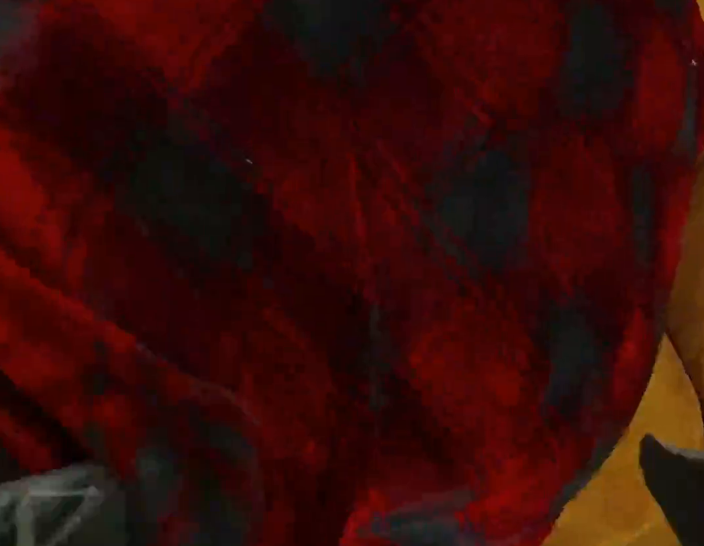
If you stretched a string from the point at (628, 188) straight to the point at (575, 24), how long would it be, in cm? 9.0
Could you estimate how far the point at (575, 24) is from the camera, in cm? 29.1
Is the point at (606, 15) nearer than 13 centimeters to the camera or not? No
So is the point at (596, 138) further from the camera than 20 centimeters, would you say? Yes
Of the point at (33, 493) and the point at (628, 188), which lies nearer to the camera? point at (33, 493)
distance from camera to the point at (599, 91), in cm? 30.5
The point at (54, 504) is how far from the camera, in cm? 8.4
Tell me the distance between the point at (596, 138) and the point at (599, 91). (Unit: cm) 2.4
